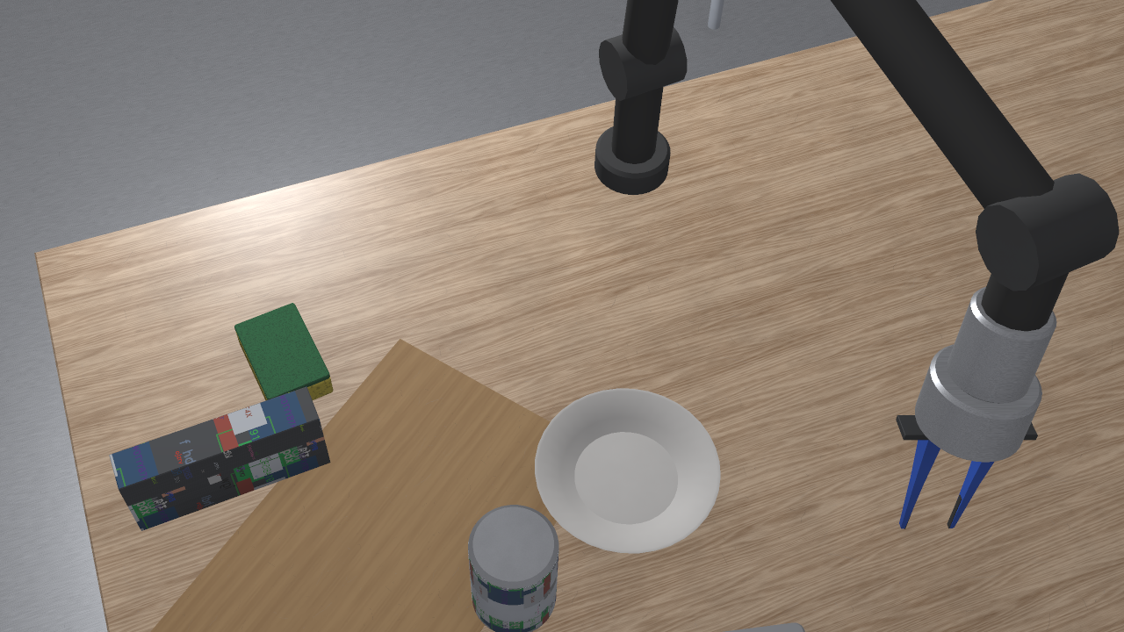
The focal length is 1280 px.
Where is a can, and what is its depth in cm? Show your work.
Pixel: (513, 569)
Endpoints: (470, 568), (557, 568)
Apparent size = 557 − 470 = 87 px
True size ≈ 7.0 cm
Distance from the camera = focal length × true size ÷ apparent size = 1280 × 7.0 ÷ 87 = 103.0 cm
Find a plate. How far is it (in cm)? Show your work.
Pixel: (627, 470)
Endpoints: (535, 470), (719, 470)
Apparent size = 719 − 535 = 184 px
True size ≈ 17.0 cm
Distance from the camera = focal length × true size ÷ apparent size = 1280 × 17.0 ÷ 184 = 118.3 cm
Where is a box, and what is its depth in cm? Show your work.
Pixel: (220, 458)
Endpoints: (121, 494), (319, 423)
Apparent size = √((319 − 121)² + (494 − 423)²) = 210 px
True size ≈ 17.7 cm
Distance from the camera = focal length × true size ÷ apparent size = 1280 × 17.7 ÷ 210 = 107.9 cm
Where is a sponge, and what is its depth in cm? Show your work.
Pixel: (283, 354)
Endpoints: (253, 372), (315, 344)
Apparent size = √((315 − 253)² + (372 − 344)²) = 68 px
True size ≈ 6.4 cm
Distance from the camera = focal length × true size ÷ apparent size = 1280 × 6.4 ÷ 68 = 120.5 cm
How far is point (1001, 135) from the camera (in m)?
0.872
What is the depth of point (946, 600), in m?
1.136
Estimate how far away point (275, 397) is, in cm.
120.1
